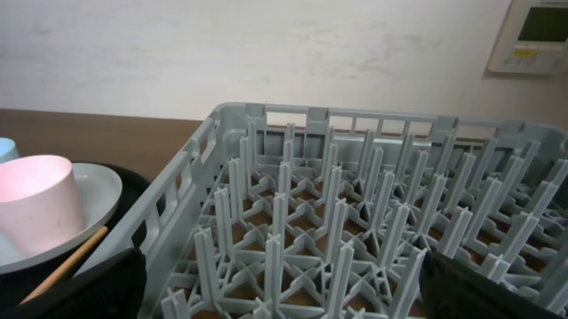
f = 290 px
Prompt: Can you tell how far the chopstick at column 67, row 260 is from the camera, in centimeters?
Response: The estimated depth of the chopstick at column 67, row 260 from the camera is 28.1 cm.

Prompt: How far off is the pink cup at column 35, row 199 from the hand's fingertips, in centimeters?
Response: The straight-line distance between the gripper tips and the pink cup at column 35, row 199 is 27.9 cm.

Prompt: Is the chopstick at column 67, row 260 located at the right of the gripper, in this picture?
Response: No

